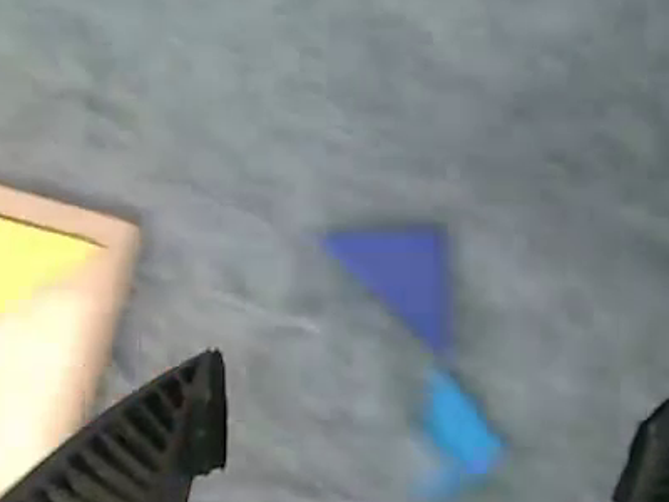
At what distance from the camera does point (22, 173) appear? around 27.6 cm
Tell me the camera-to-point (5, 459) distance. around 27.2 cm
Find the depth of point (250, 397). around 27.3 cm
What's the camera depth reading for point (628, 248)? around 27.6 cm
